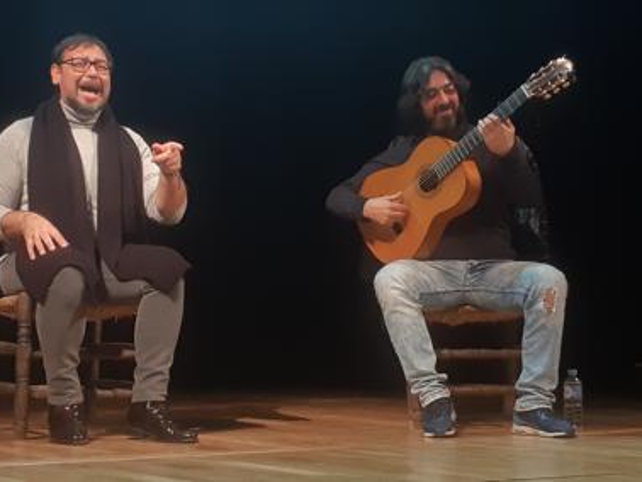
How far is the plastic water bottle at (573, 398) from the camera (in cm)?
346.7
